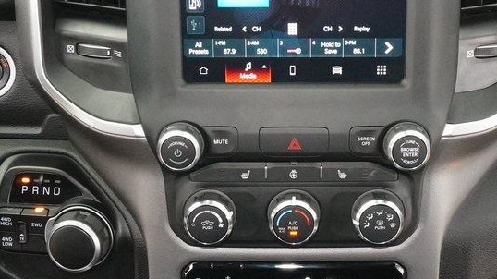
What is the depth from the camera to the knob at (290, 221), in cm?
75.2
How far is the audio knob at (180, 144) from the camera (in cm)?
73.2
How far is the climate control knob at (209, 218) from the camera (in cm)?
75.0
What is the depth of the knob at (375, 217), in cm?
75.2
